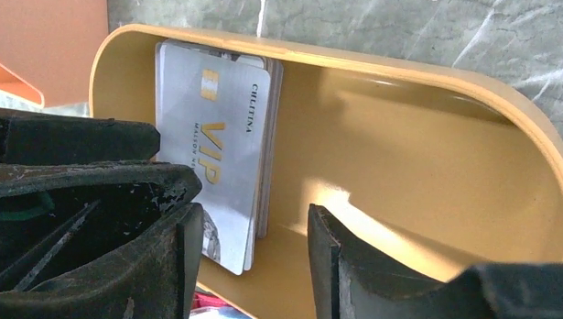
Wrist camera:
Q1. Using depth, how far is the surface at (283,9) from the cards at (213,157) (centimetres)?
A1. 6.7

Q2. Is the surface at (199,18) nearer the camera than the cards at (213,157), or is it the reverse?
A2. cards at (213,157)

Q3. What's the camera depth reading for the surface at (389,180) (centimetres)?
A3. 15.1

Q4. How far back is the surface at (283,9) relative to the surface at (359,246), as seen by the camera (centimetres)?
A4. 6.7

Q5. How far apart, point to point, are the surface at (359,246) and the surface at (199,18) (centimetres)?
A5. 14.3

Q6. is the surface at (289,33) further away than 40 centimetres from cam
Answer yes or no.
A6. no

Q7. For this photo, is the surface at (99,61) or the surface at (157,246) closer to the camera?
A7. surface at (157,246)

